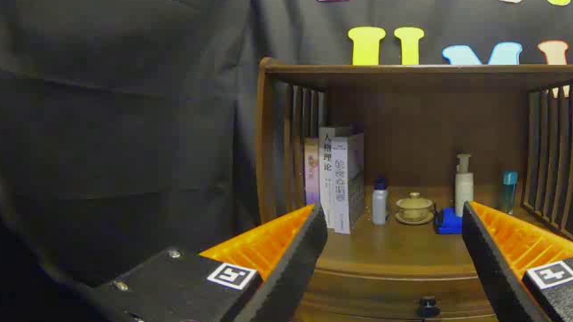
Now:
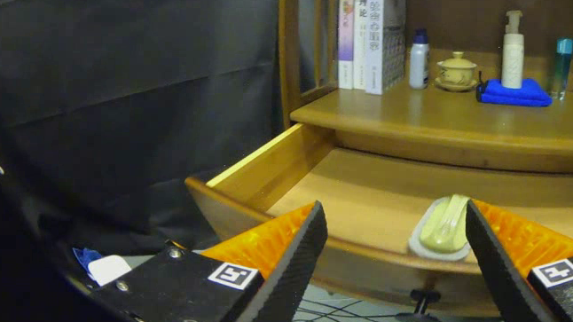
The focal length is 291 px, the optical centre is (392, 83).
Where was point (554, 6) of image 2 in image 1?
[499, 136]
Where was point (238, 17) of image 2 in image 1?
[194, 135]
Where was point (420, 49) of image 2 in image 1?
[381, 194]
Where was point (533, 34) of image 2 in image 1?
[480, 163]
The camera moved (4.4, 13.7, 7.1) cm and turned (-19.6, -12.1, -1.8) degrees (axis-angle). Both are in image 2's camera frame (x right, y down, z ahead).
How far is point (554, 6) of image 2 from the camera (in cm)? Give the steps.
Match in image 1: (499, 136)
Lens distortion: too large to triangulate
Estimated depth ≈ 57.2 cm
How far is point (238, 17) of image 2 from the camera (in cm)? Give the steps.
Match in image 1: (194, 135)
Lens distortion: too large to triangulate
Estimated depth ≈ 85.4 cm
